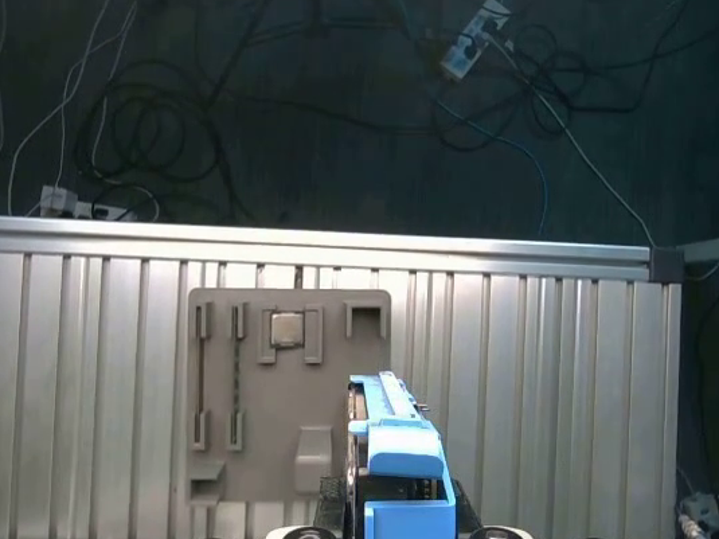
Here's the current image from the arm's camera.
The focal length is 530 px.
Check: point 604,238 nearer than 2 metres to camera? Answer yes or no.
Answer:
Yes.
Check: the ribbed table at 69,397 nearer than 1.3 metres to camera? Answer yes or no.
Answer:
Yes.
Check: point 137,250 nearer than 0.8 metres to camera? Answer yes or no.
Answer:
Yes.
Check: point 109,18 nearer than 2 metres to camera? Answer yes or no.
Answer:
Yes.
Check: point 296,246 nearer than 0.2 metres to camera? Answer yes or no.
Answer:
No.
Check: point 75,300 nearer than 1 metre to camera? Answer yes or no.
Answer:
Yes.
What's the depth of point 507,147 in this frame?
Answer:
About 1.443 metres.
